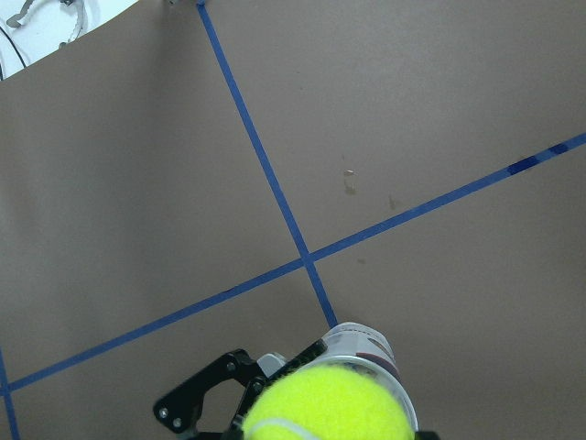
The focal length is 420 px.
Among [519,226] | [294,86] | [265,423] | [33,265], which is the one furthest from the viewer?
[33,265]

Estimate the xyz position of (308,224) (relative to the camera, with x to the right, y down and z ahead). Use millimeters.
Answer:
(16, 6, 466)

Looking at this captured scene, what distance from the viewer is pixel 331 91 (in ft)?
1.595

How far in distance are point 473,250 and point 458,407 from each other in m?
0.153

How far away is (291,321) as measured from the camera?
0.452 m

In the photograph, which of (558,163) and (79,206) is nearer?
(558,163)

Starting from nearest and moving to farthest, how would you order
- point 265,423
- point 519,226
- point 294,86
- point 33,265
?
point 265,423 → point 519,226 → point 294,86 → point 33,265

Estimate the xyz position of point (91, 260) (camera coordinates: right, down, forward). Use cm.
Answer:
(-24.6, 5.1, 51.3)

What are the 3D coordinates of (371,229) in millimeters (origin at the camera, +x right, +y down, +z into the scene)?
(83, 12, 451)

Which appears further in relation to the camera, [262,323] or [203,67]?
[203,67]

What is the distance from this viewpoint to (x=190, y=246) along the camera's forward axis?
19.29 inches

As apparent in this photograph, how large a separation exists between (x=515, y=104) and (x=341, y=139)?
0.601 feet

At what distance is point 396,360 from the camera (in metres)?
0.424

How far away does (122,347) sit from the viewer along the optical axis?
1.594 feet

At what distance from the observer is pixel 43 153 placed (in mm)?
553

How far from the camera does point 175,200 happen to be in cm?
50.4

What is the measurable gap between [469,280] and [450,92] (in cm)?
20.3

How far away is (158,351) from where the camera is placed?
1.564 feet

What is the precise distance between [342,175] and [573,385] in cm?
29.8

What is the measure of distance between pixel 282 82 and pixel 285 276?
8.98 inches

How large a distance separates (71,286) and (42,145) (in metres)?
0.194

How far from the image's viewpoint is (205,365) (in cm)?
46.4

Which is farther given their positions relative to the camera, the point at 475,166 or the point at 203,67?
the point at 203,67
